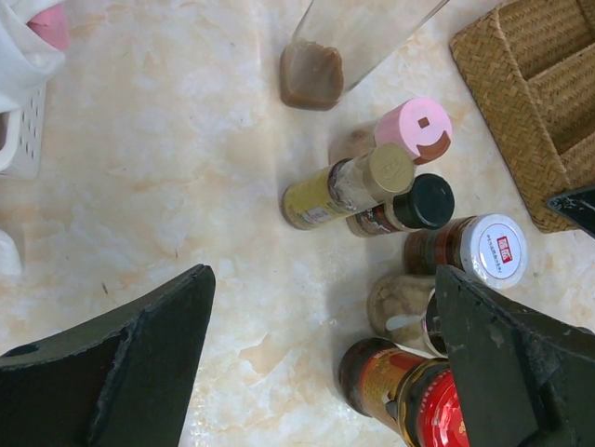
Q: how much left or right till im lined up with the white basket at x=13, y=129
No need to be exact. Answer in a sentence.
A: The arm's lateral step to align the jaws with the white basket at x=13, y=129 is 17 cm left.
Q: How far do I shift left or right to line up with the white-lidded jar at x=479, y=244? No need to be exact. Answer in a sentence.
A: For the fingers to line up with the white-lidded jar at x=479, y=244, the hand should shift 12 cm right.
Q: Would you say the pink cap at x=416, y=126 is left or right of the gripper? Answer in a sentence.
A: With respect to the fingers, the pink cap at x=416, y=126 is located on the right.
